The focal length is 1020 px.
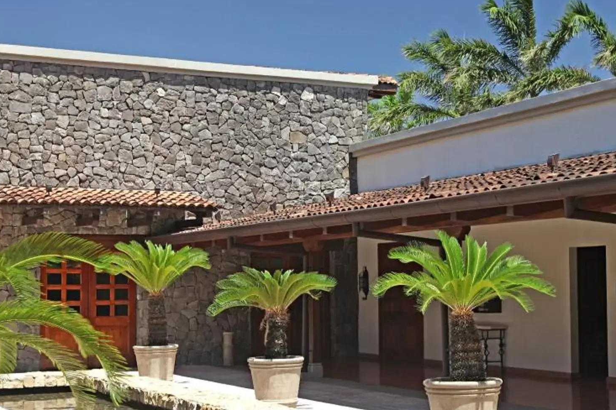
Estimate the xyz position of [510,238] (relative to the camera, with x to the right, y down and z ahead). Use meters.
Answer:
(3.42, 0.57, 17.12)

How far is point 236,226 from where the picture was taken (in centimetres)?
1774

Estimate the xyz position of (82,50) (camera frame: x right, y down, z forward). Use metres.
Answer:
(-4.80, -3.30, 21.98)

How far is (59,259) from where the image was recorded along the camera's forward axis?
19.4ft

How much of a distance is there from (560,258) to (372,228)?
3472mm

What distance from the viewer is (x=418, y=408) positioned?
529 inches

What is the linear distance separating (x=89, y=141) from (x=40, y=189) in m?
1.89

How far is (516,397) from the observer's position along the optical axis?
14.1 meters

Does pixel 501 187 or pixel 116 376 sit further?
pixel 501 187

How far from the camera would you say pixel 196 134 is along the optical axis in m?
23.0

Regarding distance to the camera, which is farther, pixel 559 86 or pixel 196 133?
pixel 559 86

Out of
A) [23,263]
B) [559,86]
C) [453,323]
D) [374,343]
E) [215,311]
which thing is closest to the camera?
[23,263]

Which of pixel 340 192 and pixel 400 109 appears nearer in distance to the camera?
pixel 340 192

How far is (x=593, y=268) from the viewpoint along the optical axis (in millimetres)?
16954

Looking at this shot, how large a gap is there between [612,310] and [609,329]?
0.97ft

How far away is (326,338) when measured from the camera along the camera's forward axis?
22568mm

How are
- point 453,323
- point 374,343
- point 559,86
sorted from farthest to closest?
1. point 559,86
2. point 374,343
3. point 453,323

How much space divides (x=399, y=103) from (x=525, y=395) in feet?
72.4

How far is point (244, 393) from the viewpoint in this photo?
15.9 m

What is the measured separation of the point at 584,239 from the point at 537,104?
7.51 ft

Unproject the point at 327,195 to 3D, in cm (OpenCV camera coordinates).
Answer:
(47, -23, 2413)

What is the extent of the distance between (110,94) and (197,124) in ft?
6.65

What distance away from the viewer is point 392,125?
3380 cm
